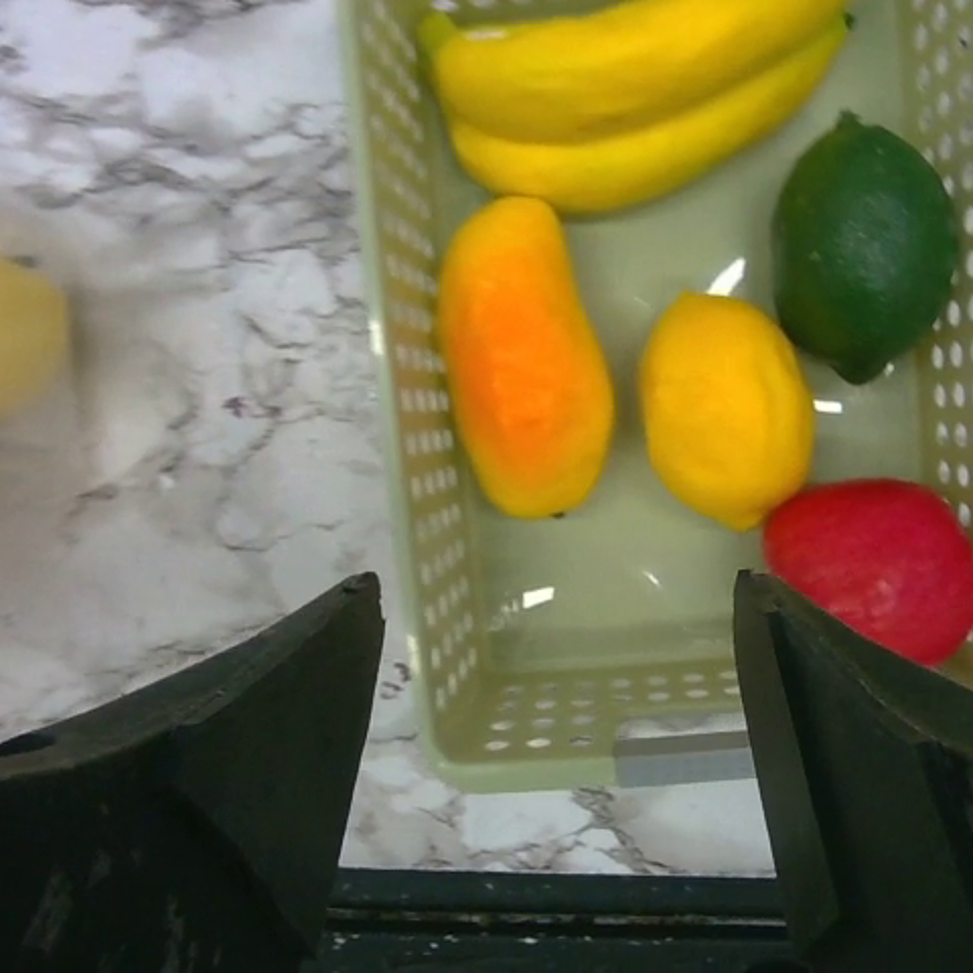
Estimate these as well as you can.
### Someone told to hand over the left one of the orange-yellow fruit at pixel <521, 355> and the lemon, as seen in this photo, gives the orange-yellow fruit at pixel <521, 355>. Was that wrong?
no

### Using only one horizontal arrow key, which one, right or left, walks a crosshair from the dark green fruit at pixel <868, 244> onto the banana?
left

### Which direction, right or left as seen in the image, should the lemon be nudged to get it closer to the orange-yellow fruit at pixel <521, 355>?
left

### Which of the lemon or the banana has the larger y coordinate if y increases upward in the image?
the banana

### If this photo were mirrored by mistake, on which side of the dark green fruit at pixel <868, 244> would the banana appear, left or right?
right

